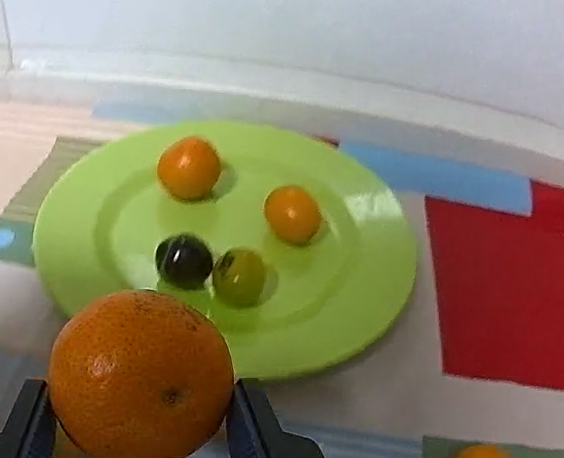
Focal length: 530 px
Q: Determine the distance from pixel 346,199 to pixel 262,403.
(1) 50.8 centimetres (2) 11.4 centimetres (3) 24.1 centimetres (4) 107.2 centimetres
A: (3)
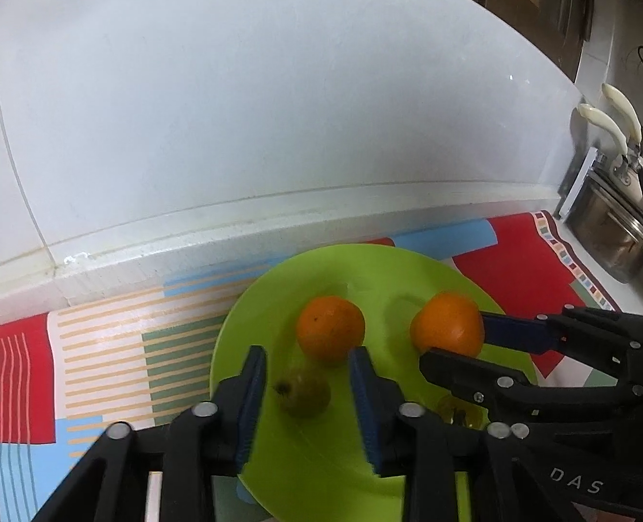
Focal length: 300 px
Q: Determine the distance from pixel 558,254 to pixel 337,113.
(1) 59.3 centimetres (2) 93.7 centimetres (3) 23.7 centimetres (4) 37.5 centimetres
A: (4)
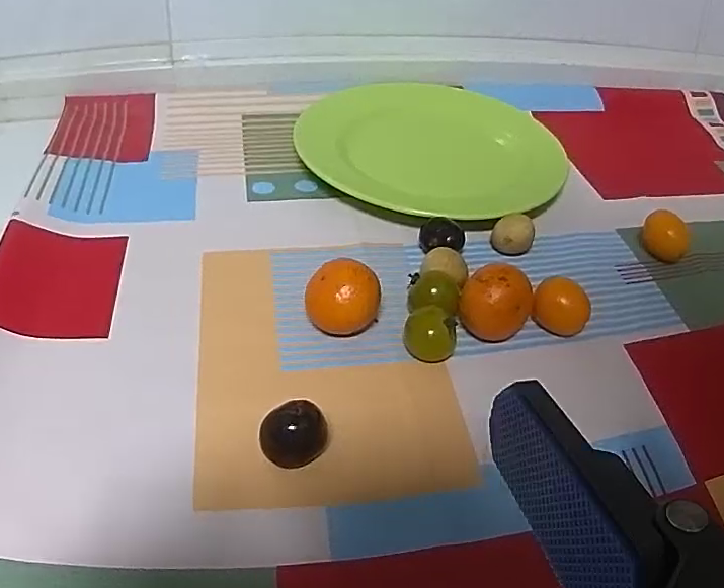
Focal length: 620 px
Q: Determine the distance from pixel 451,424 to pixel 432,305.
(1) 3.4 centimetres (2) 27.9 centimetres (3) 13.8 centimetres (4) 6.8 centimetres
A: (4)
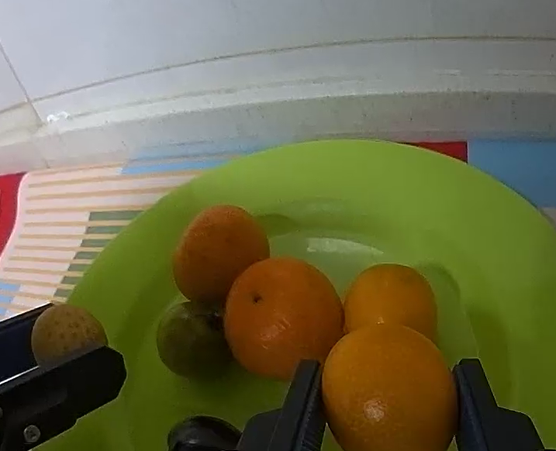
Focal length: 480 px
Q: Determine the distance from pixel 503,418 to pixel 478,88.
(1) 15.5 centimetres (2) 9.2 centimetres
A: (1)
